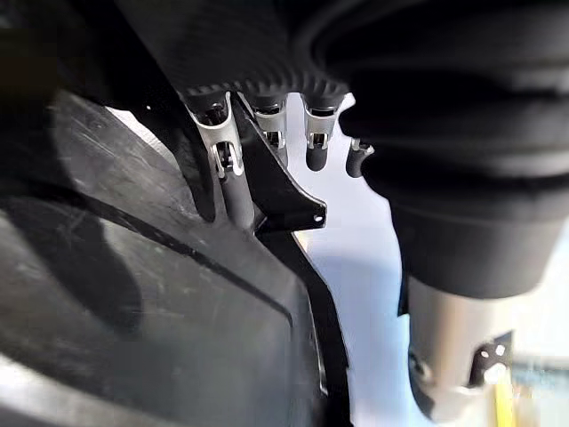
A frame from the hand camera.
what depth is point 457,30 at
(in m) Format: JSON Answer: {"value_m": 0.040}
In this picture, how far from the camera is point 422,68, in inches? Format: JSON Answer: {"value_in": 1.8}
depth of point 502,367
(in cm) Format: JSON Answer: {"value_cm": 6.3}
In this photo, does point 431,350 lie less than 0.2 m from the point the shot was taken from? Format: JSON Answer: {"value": true}
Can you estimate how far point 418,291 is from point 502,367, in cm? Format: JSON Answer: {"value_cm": 2.5}
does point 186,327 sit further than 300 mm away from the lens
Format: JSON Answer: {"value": false}
